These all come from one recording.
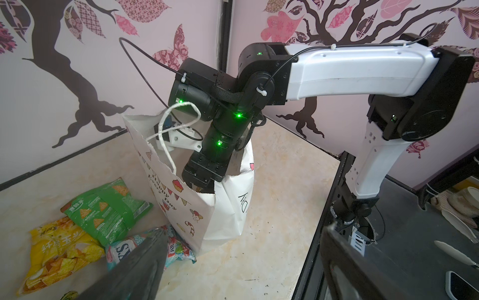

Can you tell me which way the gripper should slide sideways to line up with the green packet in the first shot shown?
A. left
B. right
A
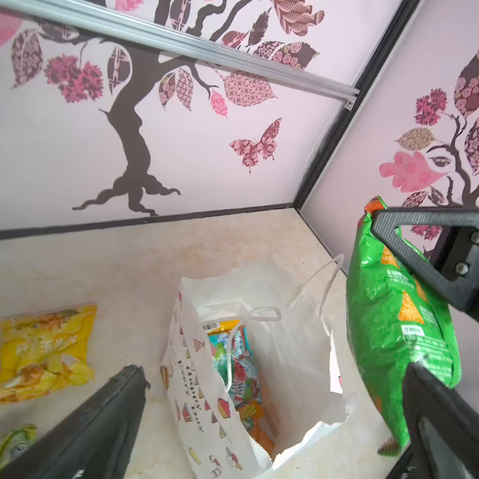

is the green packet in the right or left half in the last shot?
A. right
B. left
A
